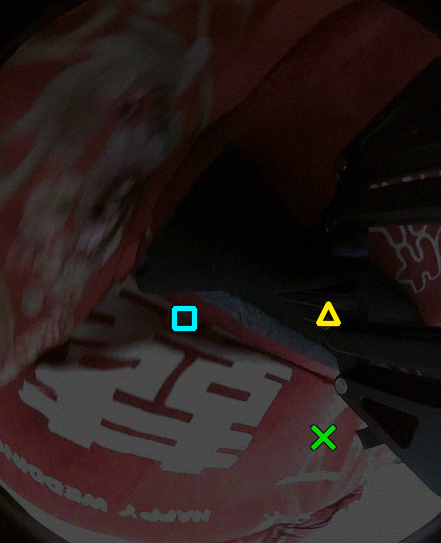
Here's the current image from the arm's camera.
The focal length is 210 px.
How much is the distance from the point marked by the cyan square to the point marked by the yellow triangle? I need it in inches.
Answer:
10.0 inches.
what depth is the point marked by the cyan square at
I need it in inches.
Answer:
11.8 inches.
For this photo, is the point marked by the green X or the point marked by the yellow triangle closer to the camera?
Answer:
The point marked by the yellow triangle.
